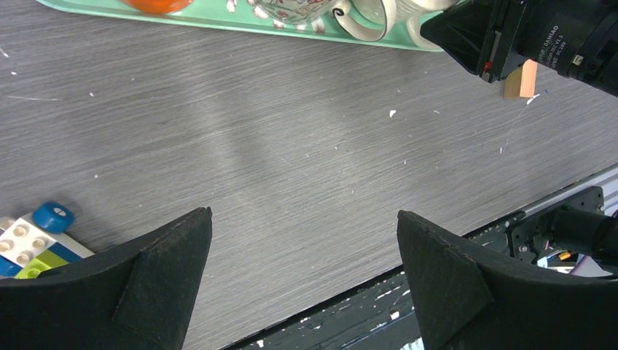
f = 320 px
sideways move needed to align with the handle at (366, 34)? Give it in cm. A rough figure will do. Right by 6 cm.
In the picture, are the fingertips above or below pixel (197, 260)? Above.
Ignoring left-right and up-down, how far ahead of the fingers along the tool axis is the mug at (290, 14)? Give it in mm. 249 mm.
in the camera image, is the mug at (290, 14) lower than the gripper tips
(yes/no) No.
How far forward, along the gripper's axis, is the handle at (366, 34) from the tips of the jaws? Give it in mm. 232 mm.
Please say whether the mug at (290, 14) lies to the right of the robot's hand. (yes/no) No.
